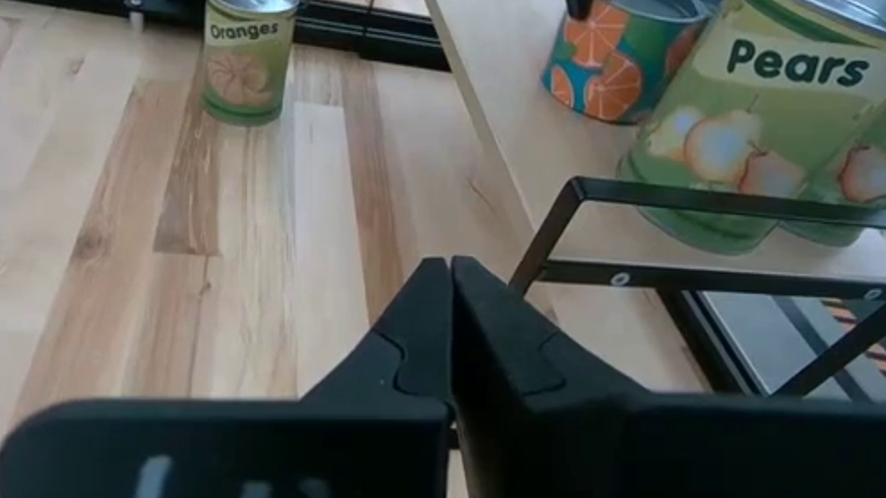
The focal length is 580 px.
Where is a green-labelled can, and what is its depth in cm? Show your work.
Pixel: (811, 51)
Opposite edges: (696, 48), (848, 144)
Size in pixels = √((848 - 696)² + (144 - 48)²) = 180 px
Actual size ≈ 6.0 cm
Distance = focal length × actual size / size in pixels = 580 × 6.0 / 180 = 19.3 cm
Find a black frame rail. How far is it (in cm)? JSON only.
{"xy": [679, 283], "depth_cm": 22.7}
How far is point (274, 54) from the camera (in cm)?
43.4
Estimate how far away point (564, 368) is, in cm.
6.4
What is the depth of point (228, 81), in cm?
44.0
